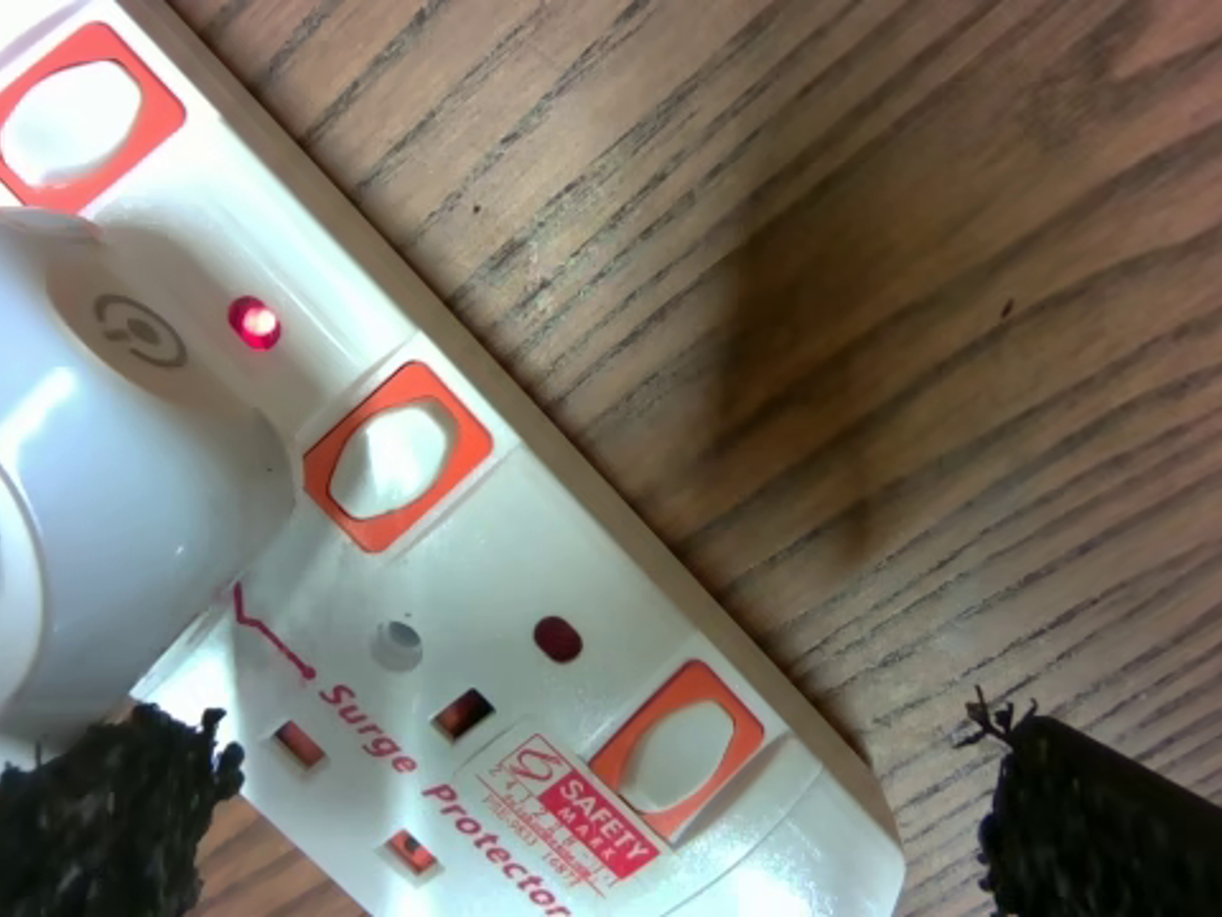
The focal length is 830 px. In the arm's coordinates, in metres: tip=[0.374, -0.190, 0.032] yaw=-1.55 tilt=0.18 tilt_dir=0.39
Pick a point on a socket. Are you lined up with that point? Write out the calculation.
Socket: pixel (439, 689)
Going straight down, the gripper lands at: (615, 688)
Error right in the image ~ -0.024 m
Error up in the image ~ -0.001 m
Image right, in the arm's axes = (cos(yaw), sin(yaw)) = (cos(-1.55), sin(-1.55)) = (0.021, -1.000)
Image up, in the arm's axes = (-sin(yaw), cos(yaw)) = (1.000, 0.021)
Move = error right * image right + error up * image up = -0.024 * (0.021, -1.000) + (-0.001) * (1.000, 0.021) = (-0.002, 0.024) m
Target = tip + move = (0.374, -0.190) + (-0.002, 0.024) = (0.372, -0.166) m
Length of the move = sqrt((-0.002)**2 + 0.024**2) = 0.024 m
Lined up (within 0.02 m)? 0.024 >= 0.02, so no
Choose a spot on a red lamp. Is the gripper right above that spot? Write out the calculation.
Red lamp: pixel (258, 324)
Going straight down, the gripper lands at: (615, 688)
Error right in the image ~ -0.044 m
Error up in the image ~ 0.047 m
Image right, in the arm's axes = (cos(yaw), sin(yaw)) = (cos(-1.55), sin(-1.55)) = (0.021, -1.000)
Image up, in the arm's axes = (-sin(yaw), cos(yaw)) = (1.000, 0.021)
Move = error right * image right + error up * image up = -0.044 * (0.021, -1.000) + 0.047 * (1.000, 0.021) = (0.046, 0.045) m
Target = tip + move = (0.374, -0.190) + (0.046, 0.045) = (0.420, -0.145) m
Length of the move = sqrt(0.046**2 + 0.045**2) = 0.064 m
Lined up (within 0.02 m)? 0.064 >= 0.02, so no
